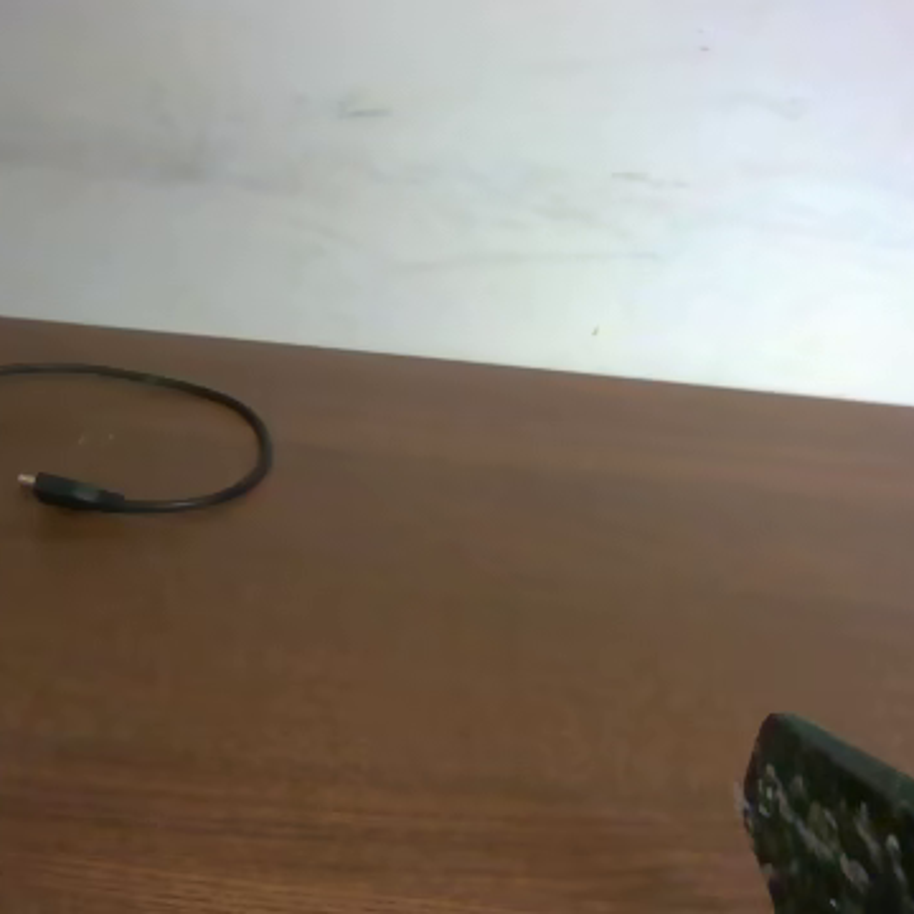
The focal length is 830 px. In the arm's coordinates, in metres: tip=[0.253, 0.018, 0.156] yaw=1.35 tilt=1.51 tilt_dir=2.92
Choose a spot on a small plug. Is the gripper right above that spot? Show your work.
Small plug: at (67, 493)
Going straight down, the gripper lands: below the picture
Gap right in the picture ≈ -0.141 m
Gap up in the picture ≈ 0.282 m
Picture right, in the arm's axes = (cos(yaw), sin(yaw)) = (cos(1.35), sin(1.35)) = (0.219, 0.976)
Picture up, in the arm's axes = (-sin(yaw), cos(yaw)) = (-0.976, 0.219)
Move = gap right × picture right + gap up × picture up = -0.141 × (0.219, 0.976) + 0.282 × (-0.976, 0.219) = (-0.306, -0.076) m
New position = tip + move = (0.253, 0.018) + (-0.306, -0.076) = (-0.053, -0.058) m
Length of the move = √((-0.306)² + (-0.076)²) = 0.315 m
Lined up (within 0.02 m)? 0.315 ≥ 0.02, so no
